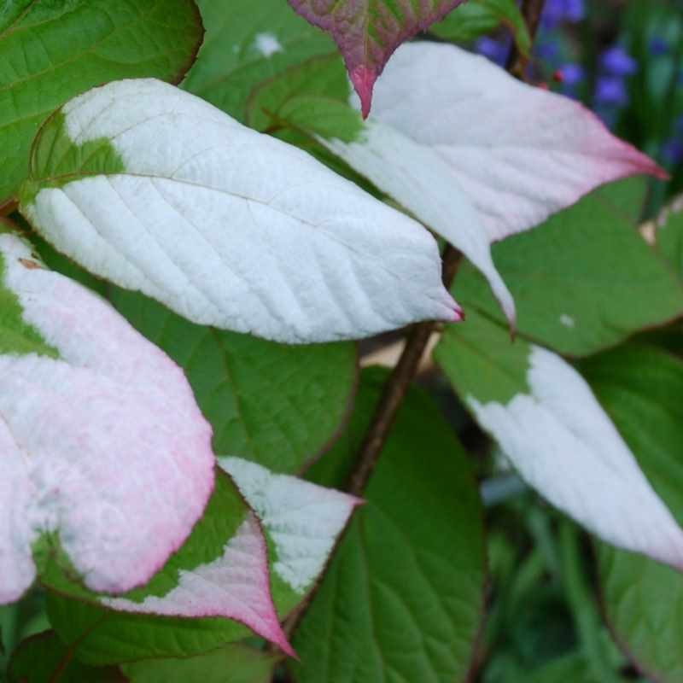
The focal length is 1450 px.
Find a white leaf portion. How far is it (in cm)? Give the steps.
Location: (234, 223)
Endpoints: (67, 127), (459, 312)
Apparent span = sqrt((459 - 67)^2 + (312 - 127)^2) = 433 px
True span: about 8.5 cm
Distance = focal length * true span / apparent span = 1450 * 8.5 / 433 = 28.5 cm
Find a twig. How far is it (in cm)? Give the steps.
Location: (396, 388)
Endpoints: (352, 493), (456, 250)
Apparent span = sqrt((456 - 352)^2 + (493 - 250)^2) = 264 px
True span: about 7.5 cm
Distance = focal length * true span / apparent span = 1450 * 7.5 / 264 = 41.2 cm
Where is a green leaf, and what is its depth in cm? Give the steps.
Location: (255, 386)
Endpoints: (110, 299), (337, 430)
Apparent span = sqrt((337 - 110)^2 + (430 - 299)^2) = 262 px
True span: about 6.5 cm
Distance = focal length * true span / apparent span = 1450 * 6.5 / 262 = 36.0 cm
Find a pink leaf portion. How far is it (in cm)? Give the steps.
Location: (502, 135)
Endpoints: (384, 76), (663, 176)
Apparent span = sqrt((663 - 384)^2 + (176 - 76)^2) = 296 px
True span: about 7.3 cm
Distance = focal length * true span / apparent span = 1450 * 7.3 / 296 = 35.8 cm
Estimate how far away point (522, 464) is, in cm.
37.1
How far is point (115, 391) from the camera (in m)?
0.265
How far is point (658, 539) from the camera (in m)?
0.353
